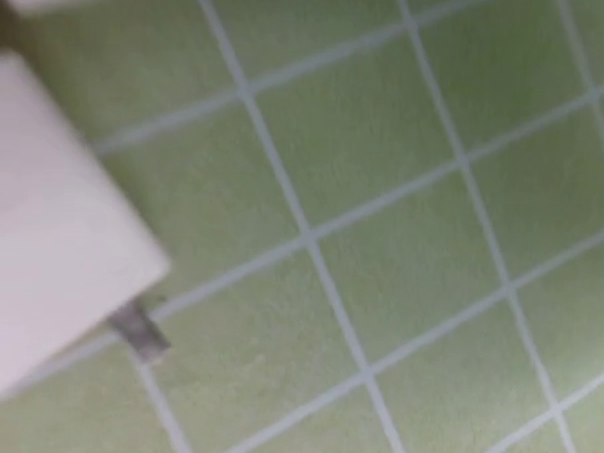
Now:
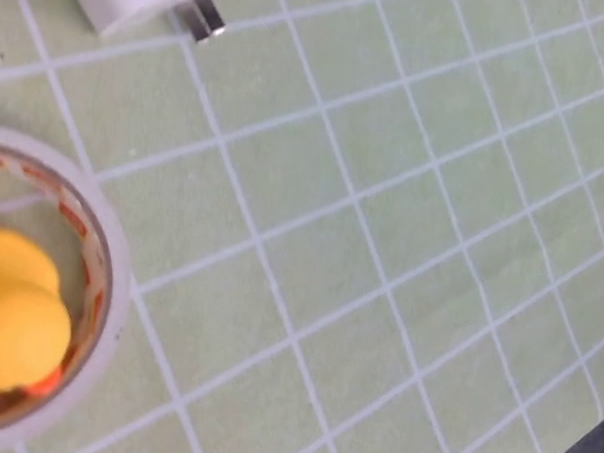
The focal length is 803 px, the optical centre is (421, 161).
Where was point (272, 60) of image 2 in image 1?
[282, 320]
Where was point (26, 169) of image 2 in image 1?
out of view
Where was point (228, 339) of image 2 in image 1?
out of view
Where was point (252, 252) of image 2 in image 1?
out of view
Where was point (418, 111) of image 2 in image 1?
[530, 331]
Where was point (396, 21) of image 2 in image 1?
[495, 193]
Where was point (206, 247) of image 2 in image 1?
out of view
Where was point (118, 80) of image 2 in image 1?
[20, 431]
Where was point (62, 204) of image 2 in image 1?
out of view
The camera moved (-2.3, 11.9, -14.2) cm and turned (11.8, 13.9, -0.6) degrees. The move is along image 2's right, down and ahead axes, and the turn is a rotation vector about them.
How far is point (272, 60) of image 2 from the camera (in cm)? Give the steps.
In image 1: (282, 320)
Lens distortion: small
Without the rotation = (282, 320) rotated by (-11.8, -13.9, 0.6) degrees = (47, 521)
Disparity in y = 521 - 60 = 461 px
Pixels from centre = 521 - 161 = 360 px
Depth = (focal length · move down - pixels from centre · move ahead) / disparity = (803 · 11.9 - 360 · (-14.2)) / 461 = (9555.7 - (-5112)) / 461 = 14667.7 / 461 = 31.8 cm
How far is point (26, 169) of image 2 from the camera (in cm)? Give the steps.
In image 1: out of view, so can't triangulate
Estimated depth ≈ 24.5 cm
